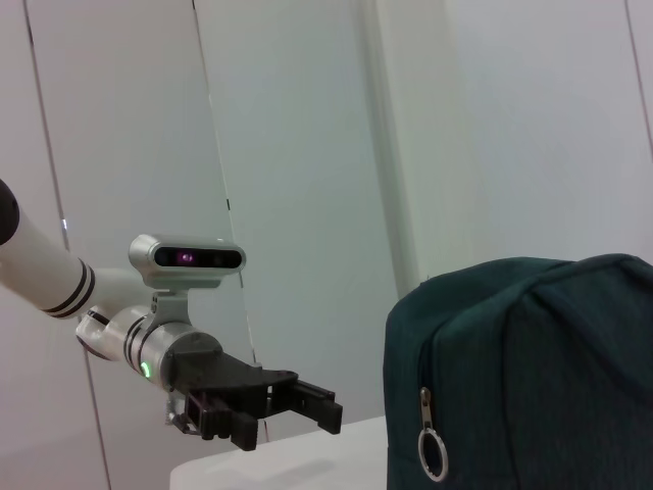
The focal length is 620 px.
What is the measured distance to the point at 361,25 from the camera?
1324 millimetres

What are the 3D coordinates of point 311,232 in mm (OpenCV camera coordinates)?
(-48, -33, 1365)

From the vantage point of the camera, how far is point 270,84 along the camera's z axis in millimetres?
1342

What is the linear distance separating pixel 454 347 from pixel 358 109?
3.466ft

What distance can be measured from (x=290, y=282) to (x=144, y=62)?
572 millimetres

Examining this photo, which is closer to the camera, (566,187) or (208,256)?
(208,256)

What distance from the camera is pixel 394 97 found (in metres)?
1.257

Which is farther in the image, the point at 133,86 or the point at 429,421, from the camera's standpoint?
the point at 133,86

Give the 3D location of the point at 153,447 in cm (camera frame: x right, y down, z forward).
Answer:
(-42.2, 47.1, 146.4)

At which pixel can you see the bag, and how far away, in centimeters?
(531, 379), 31.9 centimeters

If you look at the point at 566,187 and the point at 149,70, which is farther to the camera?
the point at 149,70

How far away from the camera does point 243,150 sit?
1359 mm

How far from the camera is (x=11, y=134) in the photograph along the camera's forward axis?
53.84 inches

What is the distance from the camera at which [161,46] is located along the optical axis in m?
1.346

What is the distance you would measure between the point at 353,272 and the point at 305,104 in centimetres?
38.0

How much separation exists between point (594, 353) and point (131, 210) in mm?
1217

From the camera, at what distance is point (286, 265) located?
137.8 cm

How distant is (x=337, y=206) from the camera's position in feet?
4.446
